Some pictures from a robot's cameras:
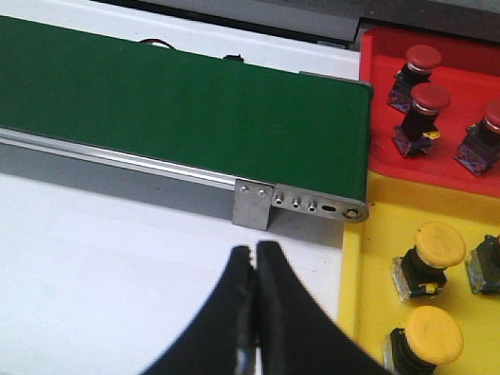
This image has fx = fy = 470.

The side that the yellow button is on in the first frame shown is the right.
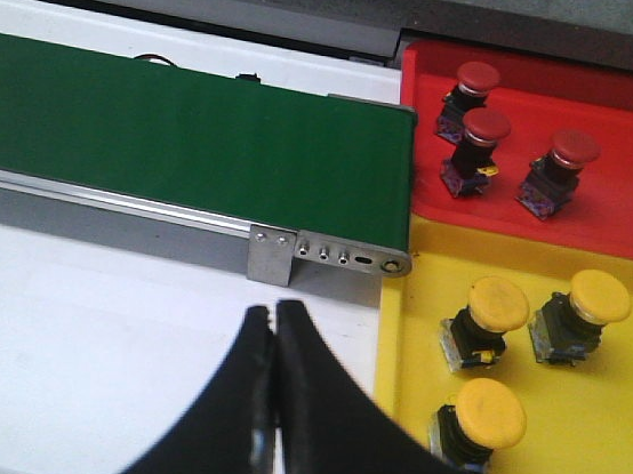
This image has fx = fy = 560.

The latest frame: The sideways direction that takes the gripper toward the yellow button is right.
